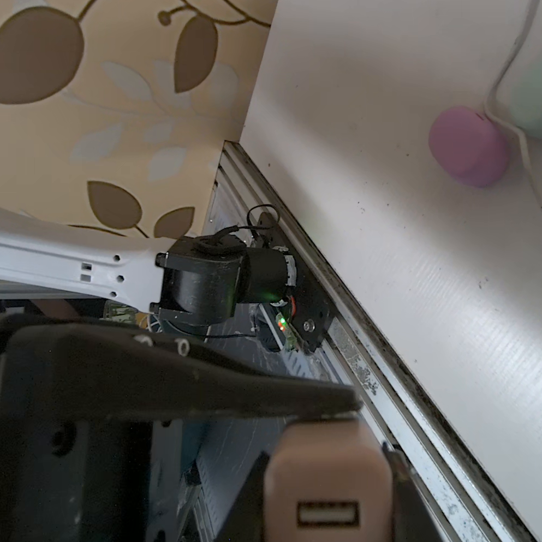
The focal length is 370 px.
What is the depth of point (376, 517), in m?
0.071
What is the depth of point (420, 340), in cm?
29.8
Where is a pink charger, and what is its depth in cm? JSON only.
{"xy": [468, 142], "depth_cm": 24.5}
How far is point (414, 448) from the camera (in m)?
0.299
